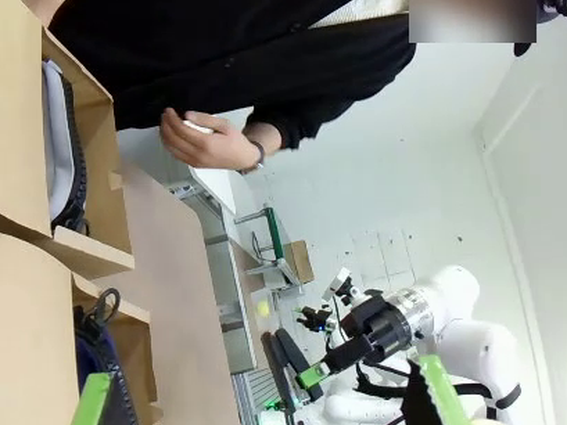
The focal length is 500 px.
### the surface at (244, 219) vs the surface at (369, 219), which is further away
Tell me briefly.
The surface at (369, 219) is further.

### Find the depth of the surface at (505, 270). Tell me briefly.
Approximately 3.21 m.

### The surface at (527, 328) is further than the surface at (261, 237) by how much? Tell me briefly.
Estimated 0.43 m.

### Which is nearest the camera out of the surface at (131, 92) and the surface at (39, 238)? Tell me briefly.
The surface at (39, 238) sits closer.

